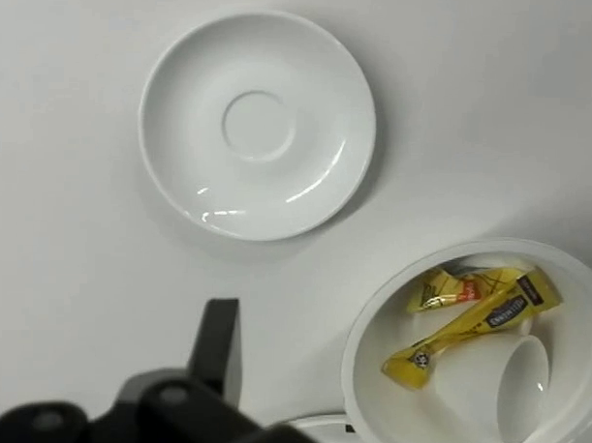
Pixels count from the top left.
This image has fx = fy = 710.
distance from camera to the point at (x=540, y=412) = 41.2 centimetres
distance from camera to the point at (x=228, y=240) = 40.4 centimetres
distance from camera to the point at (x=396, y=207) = 40.2 centimetres
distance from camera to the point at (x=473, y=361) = 39.6 centimetres
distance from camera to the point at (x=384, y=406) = 41.7 centimetres
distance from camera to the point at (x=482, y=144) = 39.0 centimetres
